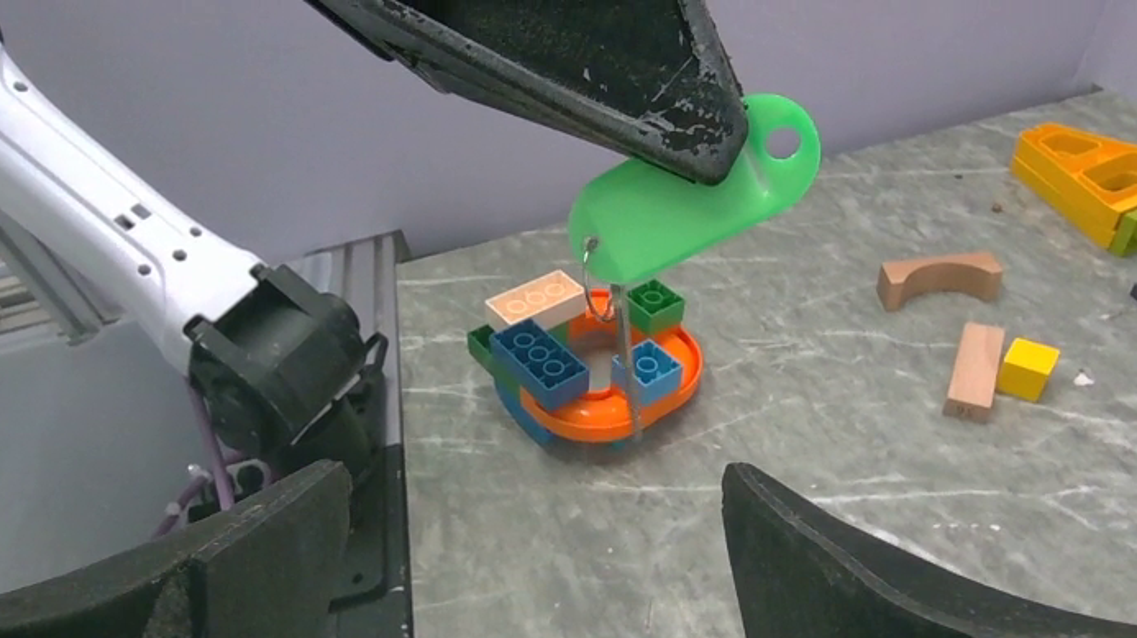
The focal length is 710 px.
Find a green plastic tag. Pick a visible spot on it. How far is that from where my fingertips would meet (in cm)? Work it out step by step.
Where the fingertips would meet: at (531, 480), depth ≈ 14.9 cm
Green plastic tag: at (650, 217), depth ≈ 13.2 cm
Forward = object depth - fingertip depth = 13.2 - 14.9 = -1.7 cm
Right of the fingertips ≈ 2.3 cm
Down from the fingertips ≈ -5.1 cm
Distance = sqrt(forward^2 + right^2 + down^2) = sqrt((-1.7)^2 + 2.3^2 + (-5.1)^2) = 5.8 cm
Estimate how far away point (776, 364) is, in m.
0.493
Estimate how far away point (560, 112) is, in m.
0.129
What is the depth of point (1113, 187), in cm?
56.0
